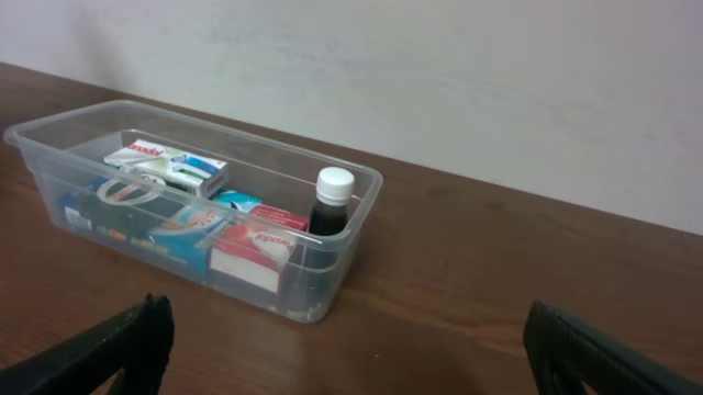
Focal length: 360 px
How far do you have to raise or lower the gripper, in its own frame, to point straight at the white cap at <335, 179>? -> 3.4 centimetres down.
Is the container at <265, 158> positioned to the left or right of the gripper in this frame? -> Left.
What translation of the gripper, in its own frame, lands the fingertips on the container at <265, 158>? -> 8.8 centimetres left; 4.7 centimetres down; 28.1 centimetres forward.
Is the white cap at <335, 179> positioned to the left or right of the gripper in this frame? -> Left.
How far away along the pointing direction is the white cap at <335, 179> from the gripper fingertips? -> 18.9 centimetres.
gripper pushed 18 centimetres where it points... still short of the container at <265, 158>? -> Yep.
